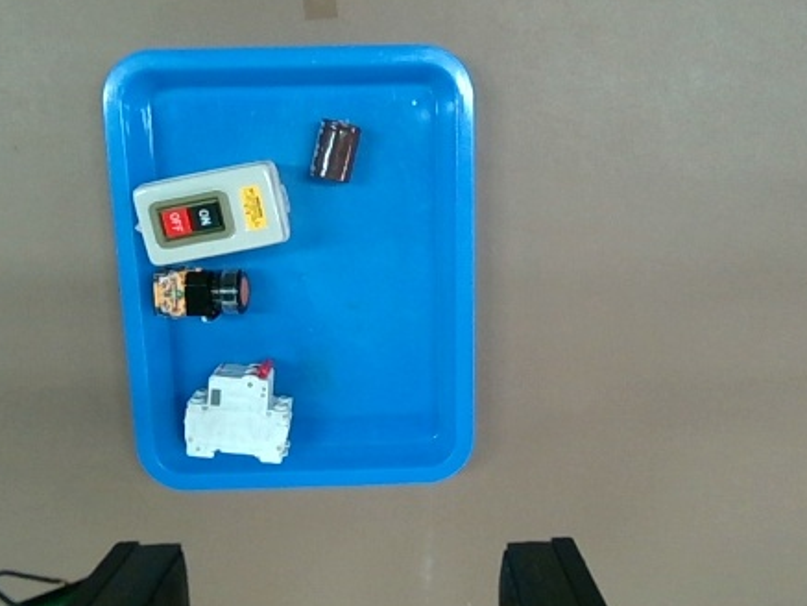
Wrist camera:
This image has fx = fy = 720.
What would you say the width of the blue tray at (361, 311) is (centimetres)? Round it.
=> 26 centimetres
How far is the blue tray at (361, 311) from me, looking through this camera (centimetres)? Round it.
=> 57 centimetres
